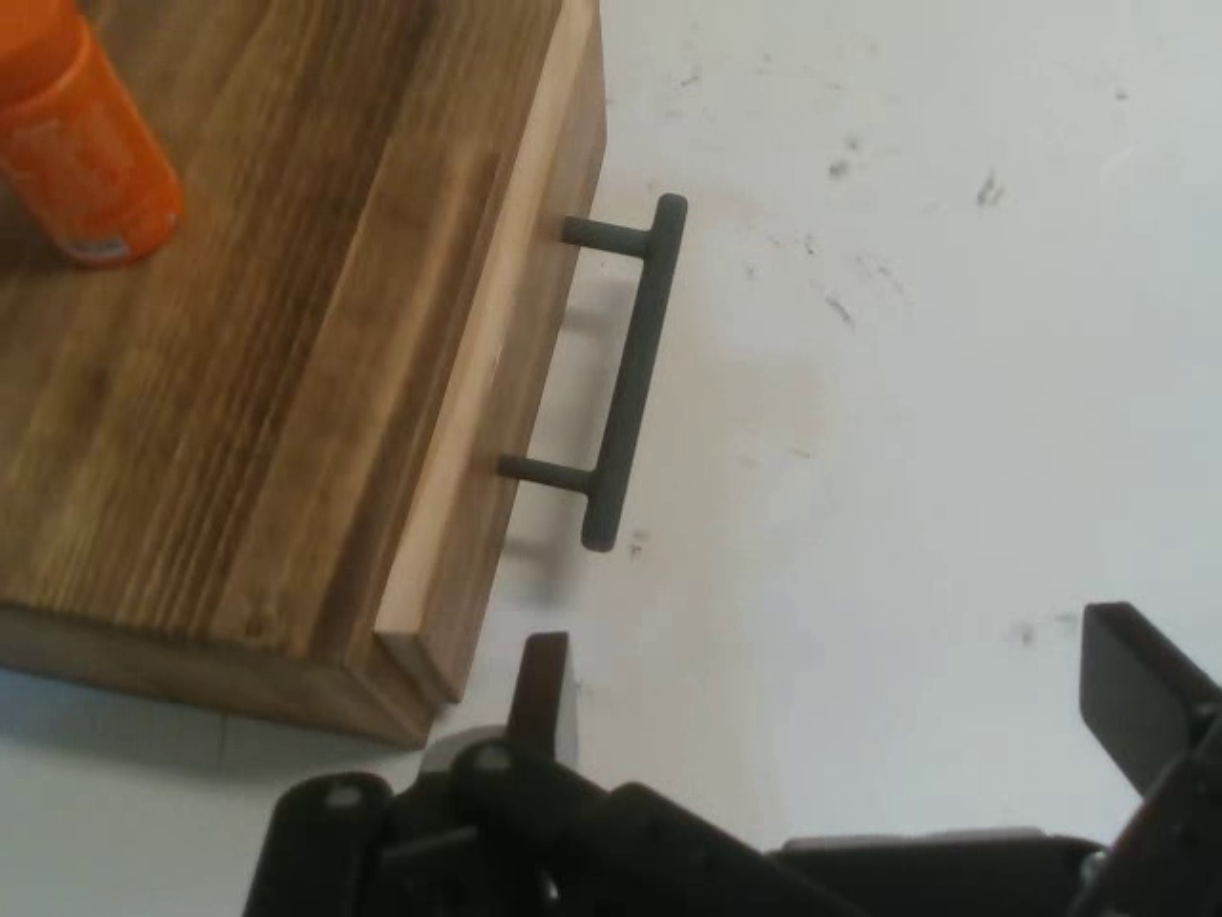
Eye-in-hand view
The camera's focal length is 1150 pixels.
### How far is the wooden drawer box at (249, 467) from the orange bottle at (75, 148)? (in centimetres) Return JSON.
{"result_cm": 12.6}

